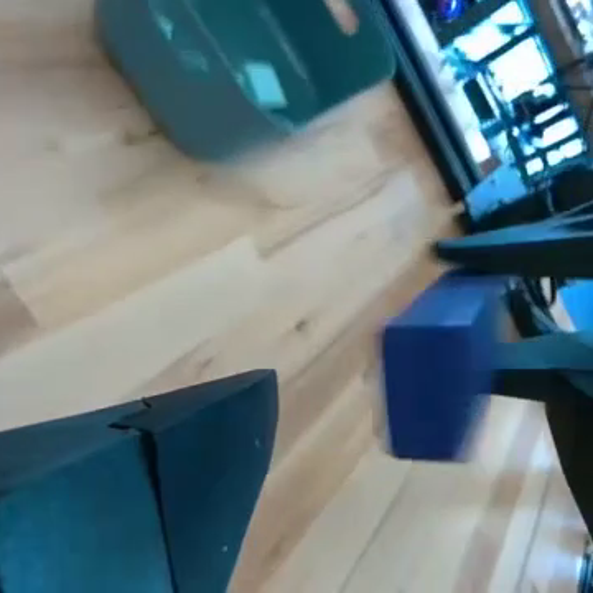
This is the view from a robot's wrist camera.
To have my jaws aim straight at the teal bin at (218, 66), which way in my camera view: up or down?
The gripper, to aim squarely at the teal bin, must move in the image up.

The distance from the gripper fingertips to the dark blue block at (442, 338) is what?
The dark blue block at (442, 338) is located 1.4 cm from the end effector's fingertips.

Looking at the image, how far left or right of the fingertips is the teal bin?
To be in line with the teal bin, the fingertips should slide 8.8 cm to the left.

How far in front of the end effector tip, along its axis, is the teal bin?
The remaining forward travel before the fingers are even with the teal bin is 21.0 cm.

